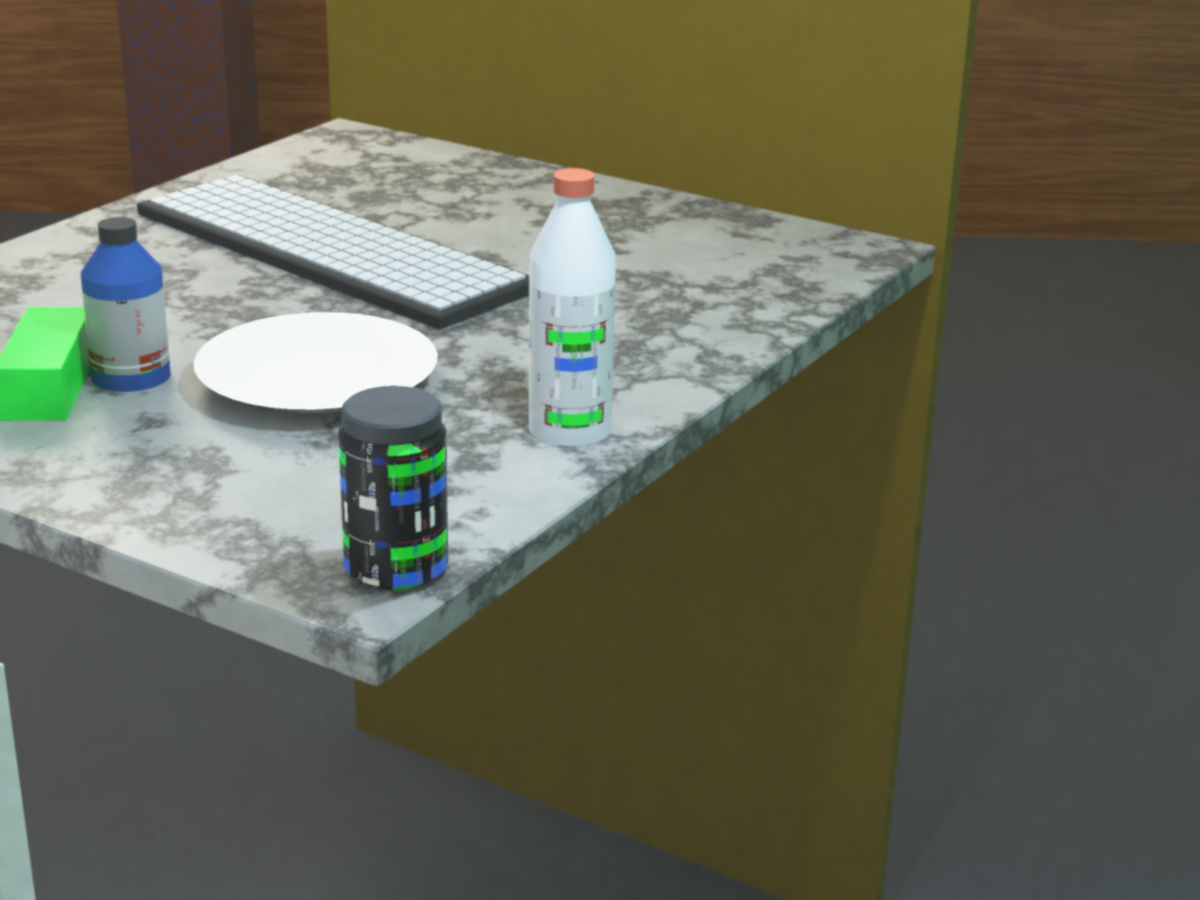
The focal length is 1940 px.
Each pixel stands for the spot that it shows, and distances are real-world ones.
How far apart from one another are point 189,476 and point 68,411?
0.500 feet

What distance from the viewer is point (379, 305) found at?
68.99 inches

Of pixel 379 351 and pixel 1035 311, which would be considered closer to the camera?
pixel 379 351

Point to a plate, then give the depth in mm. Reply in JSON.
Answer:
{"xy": [313, 360], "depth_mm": 1635}

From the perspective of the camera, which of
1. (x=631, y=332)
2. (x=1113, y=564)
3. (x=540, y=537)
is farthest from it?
(x=1113, y=564)

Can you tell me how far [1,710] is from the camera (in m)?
0.94

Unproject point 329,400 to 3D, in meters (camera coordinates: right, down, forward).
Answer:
(-0.218, -0.040, 1.564)

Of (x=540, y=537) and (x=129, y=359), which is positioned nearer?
(x=540, y=537)

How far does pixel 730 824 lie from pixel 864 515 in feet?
1.60

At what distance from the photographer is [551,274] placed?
1.45 meters

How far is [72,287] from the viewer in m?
1.78

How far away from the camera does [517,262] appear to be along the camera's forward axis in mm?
1865

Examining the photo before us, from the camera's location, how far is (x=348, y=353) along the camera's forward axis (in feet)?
5.41

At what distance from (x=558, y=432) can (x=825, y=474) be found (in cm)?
65.9

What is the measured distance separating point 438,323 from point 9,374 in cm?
37.7

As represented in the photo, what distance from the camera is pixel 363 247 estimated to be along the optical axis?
6.057ft

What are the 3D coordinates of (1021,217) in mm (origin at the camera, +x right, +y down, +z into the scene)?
(974, -537, 4486)

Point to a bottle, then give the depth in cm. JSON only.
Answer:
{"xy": [124, 311], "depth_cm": 155.0}

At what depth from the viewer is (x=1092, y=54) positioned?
431.6cm
